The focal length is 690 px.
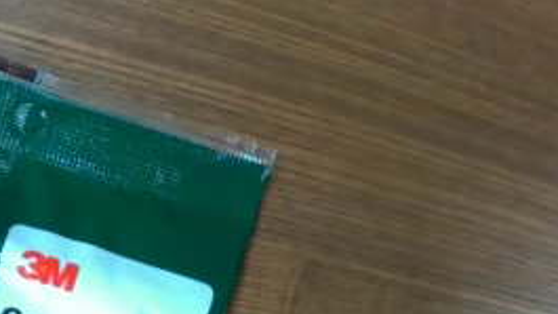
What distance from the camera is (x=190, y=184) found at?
21.0 centimetres

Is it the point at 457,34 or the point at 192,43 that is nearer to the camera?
the point at 192,43

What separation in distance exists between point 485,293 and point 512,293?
0.01m

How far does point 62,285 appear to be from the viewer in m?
0.19

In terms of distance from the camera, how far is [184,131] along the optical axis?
213 millimetres

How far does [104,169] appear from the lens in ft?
0.66

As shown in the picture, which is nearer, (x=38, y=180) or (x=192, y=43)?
(x=38, y=180)

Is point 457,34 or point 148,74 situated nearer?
point 148,74

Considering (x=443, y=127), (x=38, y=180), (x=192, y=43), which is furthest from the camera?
(x=443, y=127)

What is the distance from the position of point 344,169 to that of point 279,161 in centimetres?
2.2

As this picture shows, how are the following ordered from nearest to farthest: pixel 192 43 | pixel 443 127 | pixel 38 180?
1. pixel 38 180
2. pixel 192 43
3. pixel 443 127

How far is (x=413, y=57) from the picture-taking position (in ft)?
0.79

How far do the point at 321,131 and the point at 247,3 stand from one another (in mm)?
47

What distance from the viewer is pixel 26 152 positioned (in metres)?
0.20

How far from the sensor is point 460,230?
240 mm

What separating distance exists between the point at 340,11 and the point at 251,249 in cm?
8.4

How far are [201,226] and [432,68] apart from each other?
0.317 ft

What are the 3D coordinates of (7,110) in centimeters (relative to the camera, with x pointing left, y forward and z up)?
(7.9, 19.5, 1.4)

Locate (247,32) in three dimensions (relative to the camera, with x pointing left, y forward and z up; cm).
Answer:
(1.1, 22.4, 3.9)

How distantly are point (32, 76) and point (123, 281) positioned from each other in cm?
6.6

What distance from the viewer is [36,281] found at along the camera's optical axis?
0.19 m

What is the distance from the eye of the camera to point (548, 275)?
0.815 ft

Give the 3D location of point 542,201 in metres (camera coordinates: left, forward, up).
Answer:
(-0.091, 0.251, -0.016)
